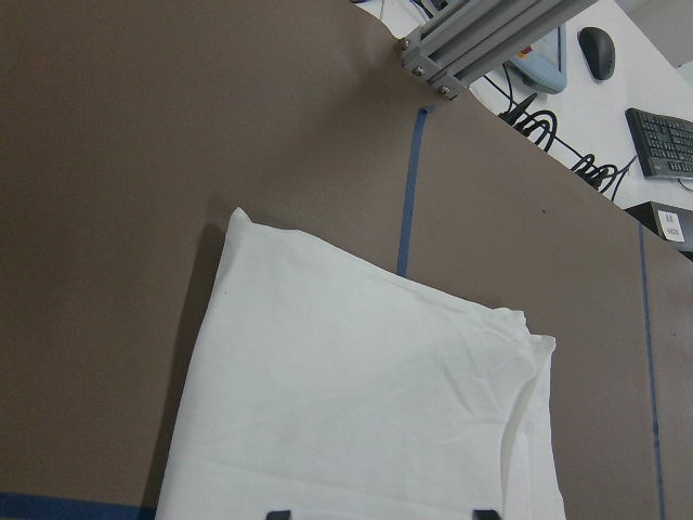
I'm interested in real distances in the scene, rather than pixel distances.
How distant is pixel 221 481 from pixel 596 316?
44.4 centimetres

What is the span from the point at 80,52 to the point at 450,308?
31.1cm

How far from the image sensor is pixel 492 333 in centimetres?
43.6

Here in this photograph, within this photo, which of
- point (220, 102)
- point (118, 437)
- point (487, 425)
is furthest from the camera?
point (487, 425)

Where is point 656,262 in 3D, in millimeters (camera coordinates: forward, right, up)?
(680, 419, 0)

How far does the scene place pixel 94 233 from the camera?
0.27 m

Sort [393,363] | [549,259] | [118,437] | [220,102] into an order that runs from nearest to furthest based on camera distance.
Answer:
[118,437] < [220,102] < [393,363] < [549,259]

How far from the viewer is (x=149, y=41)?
31.2cm

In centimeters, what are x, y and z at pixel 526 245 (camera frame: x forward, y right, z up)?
(50.4, 18.0, 1.8)

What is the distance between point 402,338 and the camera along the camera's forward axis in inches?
14.76

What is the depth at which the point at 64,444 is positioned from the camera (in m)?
0.23

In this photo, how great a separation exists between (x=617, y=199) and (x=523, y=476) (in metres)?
0.64

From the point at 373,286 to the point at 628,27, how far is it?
3.673 ft

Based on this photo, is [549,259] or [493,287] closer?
[493,287]

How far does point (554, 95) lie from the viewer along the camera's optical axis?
32.49 inches

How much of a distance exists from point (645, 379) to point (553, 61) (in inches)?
19.68

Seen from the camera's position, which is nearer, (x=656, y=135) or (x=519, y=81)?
(x=519, y=81)

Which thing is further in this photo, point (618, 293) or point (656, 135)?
point (656, 135)

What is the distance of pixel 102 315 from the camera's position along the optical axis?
258 mm

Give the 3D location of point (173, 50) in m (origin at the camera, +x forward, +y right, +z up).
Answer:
(0.320, -0.110, 0.135)

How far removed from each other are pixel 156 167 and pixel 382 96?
8.33 inches

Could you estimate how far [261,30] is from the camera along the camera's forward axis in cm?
36.7

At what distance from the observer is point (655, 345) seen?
0.62m
